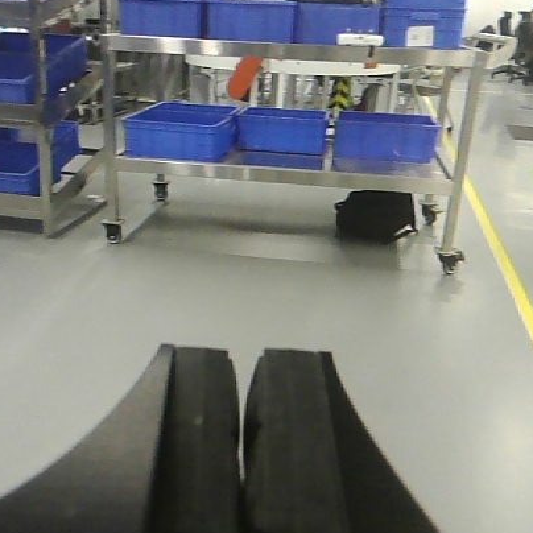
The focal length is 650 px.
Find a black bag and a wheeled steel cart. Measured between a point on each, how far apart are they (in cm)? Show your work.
Black bag: pixel (372, 217), depth ~ 290.2 cm
Wheeled steel cart: pixel (280, 50), depth ~ 243.8 cm
Gap in the image plane ~ 74.5 cm
Depth gap = 290.2 - 243.8 = 46.4 cm
Straight-line distance = sqrt(gap in the image plane**2 + depth gap**2) = sqrt(74.5**2 + 46.4**2) = 87.8 cm
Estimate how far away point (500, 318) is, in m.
2.26
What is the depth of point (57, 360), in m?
1.90
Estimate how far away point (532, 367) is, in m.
1.95
